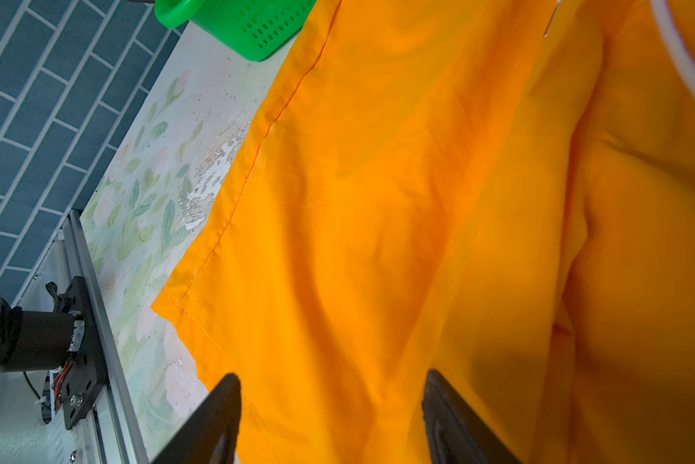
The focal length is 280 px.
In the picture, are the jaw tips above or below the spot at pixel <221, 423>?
above
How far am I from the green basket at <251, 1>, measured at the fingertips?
31.0 cm
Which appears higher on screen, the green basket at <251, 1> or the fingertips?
the green basket at <251, 1>
